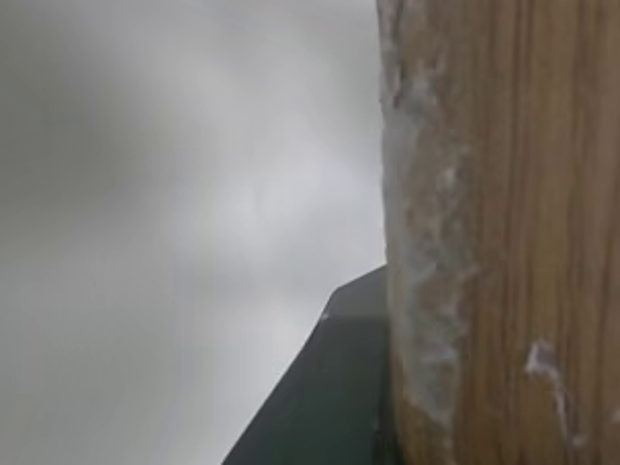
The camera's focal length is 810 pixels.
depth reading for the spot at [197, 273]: 16.2 cm
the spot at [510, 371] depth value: 5.7 cm
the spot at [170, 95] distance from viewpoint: 15.8 cm
